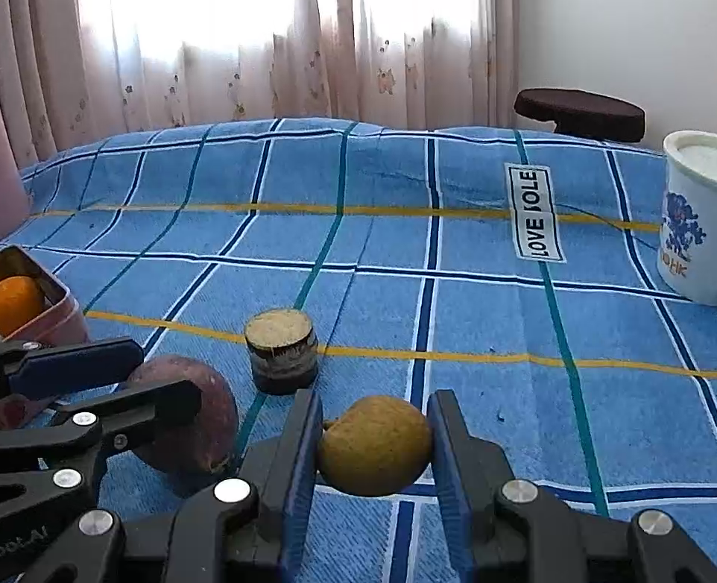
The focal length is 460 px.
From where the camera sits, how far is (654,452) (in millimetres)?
161

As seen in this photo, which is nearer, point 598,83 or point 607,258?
point 607,258

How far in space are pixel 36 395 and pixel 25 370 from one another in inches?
0.44

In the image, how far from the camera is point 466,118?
2.008m

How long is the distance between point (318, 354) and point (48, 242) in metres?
0.343

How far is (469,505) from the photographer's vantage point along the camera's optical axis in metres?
0.074

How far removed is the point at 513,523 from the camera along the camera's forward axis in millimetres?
71

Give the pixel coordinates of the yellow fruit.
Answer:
(375, 445)

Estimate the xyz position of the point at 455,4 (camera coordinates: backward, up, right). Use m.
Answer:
(-1.742, 1.294, 0.432)

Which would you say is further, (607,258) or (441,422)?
(607,258)

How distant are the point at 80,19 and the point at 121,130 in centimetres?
32.4

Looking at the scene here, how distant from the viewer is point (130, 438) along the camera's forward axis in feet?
0.394

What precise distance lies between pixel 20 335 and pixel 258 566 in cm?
20.3

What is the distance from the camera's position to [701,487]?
14.0 cm

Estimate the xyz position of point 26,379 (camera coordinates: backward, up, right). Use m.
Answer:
(-0.133, -0.032, -0.121)

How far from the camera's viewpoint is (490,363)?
218 mm

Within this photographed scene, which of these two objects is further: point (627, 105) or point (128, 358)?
point (627, 105)

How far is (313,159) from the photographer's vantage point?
388 millimetres
